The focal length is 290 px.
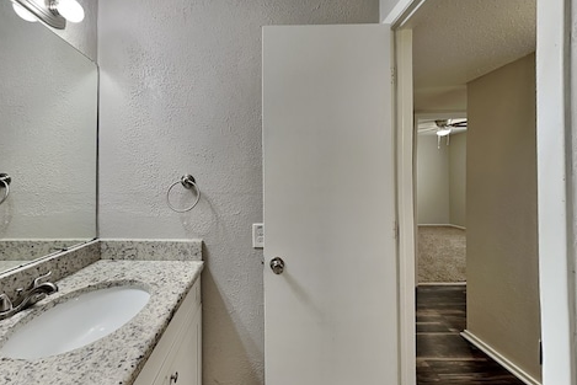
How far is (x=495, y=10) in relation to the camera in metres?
1.69

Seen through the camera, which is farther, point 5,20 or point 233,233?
point 233,233

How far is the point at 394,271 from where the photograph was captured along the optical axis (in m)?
1.45

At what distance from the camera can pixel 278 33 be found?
1.40m

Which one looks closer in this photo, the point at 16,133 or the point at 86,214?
the point at 16,133

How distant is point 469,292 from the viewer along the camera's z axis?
2724mm

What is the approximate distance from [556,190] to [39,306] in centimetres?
144

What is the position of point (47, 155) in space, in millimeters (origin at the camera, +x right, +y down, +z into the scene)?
(-1080, -164, 1200)

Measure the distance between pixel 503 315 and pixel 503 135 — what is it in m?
1.34

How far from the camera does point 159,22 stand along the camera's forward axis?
4.96ft

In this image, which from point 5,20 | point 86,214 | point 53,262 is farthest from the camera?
point 86,214

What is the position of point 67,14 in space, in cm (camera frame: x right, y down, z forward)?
(-99, -79, 120)

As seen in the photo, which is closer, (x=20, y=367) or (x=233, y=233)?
(x=20, y=367)

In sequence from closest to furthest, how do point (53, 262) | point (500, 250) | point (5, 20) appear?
point (5, 20)
point (53, 262)
point (500, 250)

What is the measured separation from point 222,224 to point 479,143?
224 centimetres

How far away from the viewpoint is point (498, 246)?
7.95 ft

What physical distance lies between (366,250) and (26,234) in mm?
1449

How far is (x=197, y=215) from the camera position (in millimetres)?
1544

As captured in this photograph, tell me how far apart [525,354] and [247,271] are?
2032mm

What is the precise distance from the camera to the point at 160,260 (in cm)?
150

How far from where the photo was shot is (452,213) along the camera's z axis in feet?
21.3

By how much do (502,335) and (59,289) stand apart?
2865 mm

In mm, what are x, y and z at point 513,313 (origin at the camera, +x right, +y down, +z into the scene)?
(1575, 861, 2296)
